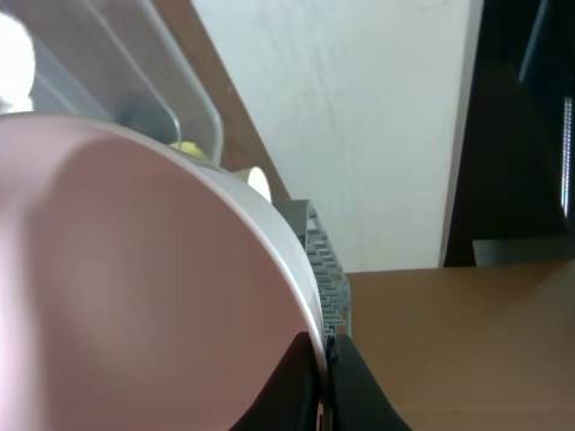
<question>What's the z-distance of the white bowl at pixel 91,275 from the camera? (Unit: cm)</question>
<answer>14.2 centimeters.</answer>
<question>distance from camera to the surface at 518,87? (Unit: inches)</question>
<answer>25.6 inches.</answer>
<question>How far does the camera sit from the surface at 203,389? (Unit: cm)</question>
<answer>14.4 centimeters.</answer>
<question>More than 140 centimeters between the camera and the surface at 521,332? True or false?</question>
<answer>False.</answer>
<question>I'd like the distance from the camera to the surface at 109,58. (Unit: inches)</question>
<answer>10.7 inches.</answer>
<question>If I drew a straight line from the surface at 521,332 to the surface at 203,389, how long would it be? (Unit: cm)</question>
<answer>116.4 centimeters.</answer>
